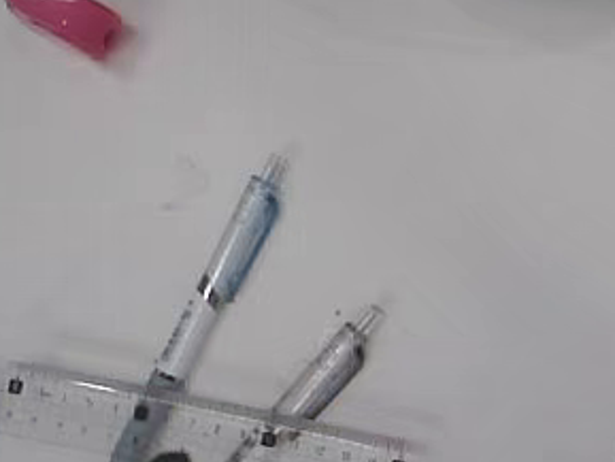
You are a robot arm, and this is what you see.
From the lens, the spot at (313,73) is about 42.0 cm away.
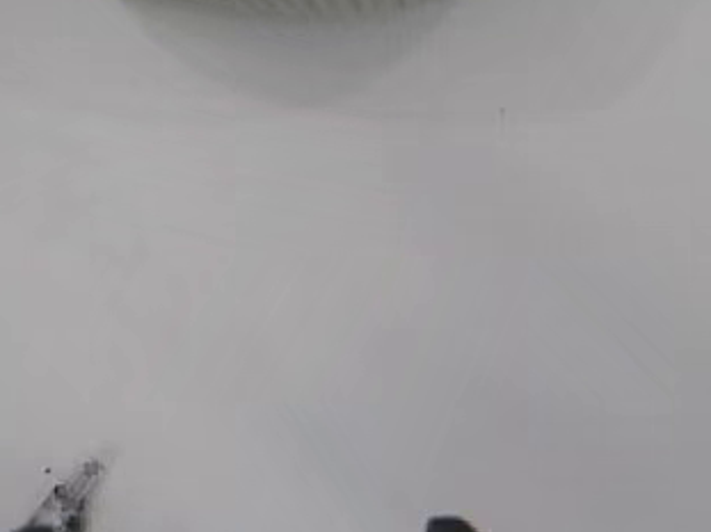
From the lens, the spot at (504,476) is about 31.9 cm away.
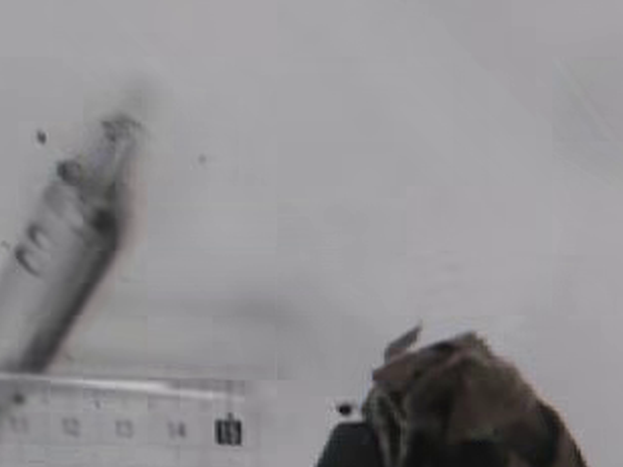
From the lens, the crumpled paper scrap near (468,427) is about 11.0 cm away.
